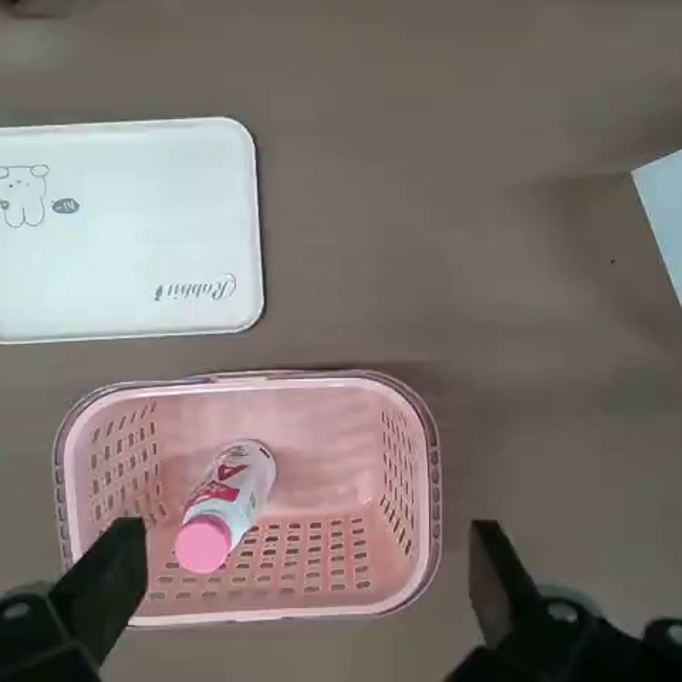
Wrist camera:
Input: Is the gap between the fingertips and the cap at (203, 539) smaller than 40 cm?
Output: yep
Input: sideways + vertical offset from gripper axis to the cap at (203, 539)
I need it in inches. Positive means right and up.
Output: [-3.7, -4.6]
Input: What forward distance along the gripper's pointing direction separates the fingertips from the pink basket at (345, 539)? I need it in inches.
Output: 14.6
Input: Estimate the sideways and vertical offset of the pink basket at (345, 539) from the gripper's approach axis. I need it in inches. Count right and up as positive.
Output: [0.3, -7.4]
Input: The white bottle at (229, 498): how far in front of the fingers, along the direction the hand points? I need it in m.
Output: 0.272
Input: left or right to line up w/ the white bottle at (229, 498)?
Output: left
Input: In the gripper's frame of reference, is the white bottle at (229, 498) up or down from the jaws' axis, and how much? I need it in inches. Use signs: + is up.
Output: -4.1
